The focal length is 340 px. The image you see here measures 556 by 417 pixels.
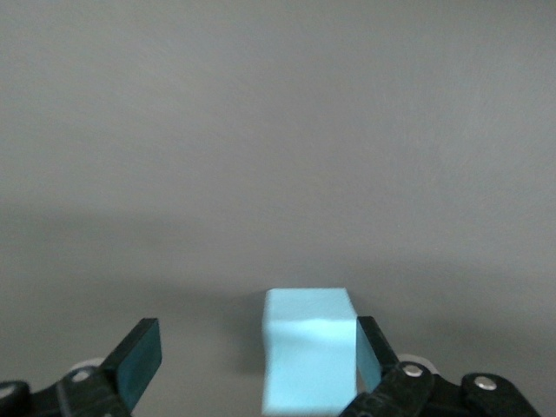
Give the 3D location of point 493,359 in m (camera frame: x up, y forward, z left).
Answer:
(-0.122, 0.277, -0.177)

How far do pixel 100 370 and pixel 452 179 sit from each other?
256 mm

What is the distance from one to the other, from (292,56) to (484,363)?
0.293 m

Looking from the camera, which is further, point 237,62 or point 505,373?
point 505,373

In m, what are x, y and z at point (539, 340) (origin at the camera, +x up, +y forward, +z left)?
(-0.105, 0.275, -0.213)

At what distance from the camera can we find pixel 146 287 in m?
0.275

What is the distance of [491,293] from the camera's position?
0.887 ft

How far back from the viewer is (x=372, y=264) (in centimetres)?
26.9

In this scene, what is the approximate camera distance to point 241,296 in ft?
0.901

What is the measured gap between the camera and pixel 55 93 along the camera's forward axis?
0.257 meters

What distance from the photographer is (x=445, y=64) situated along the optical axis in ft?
0.816

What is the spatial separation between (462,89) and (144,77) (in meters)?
0.240

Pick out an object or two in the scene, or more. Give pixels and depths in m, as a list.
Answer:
- blue block [307, 347]: 0.212 m

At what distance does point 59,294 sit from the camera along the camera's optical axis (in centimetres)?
27.8

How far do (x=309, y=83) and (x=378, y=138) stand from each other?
0.218 feet

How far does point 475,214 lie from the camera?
0.263 meters

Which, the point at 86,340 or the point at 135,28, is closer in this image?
the point at 135,28
